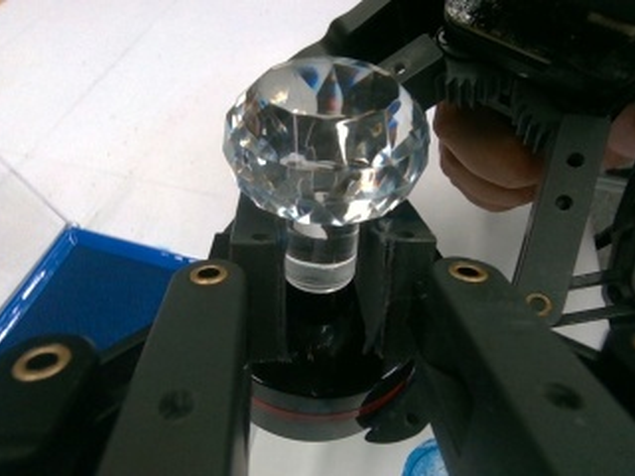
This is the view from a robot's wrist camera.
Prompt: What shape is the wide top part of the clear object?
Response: Rounded, with many flat facets

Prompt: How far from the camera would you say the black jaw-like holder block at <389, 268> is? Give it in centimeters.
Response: roughly 8.8 cm

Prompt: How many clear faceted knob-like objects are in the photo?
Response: One

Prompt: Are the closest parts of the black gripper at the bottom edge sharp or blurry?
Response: Somewhat blurry

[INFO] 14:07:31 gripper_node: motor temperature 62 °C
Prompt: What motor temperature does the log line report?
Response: 62 °C

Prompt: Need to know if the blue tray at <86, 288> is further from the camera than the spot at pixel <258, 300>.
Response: yes

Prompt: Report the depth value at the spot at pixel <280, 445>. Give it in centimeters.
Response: roughly 17.4 cm

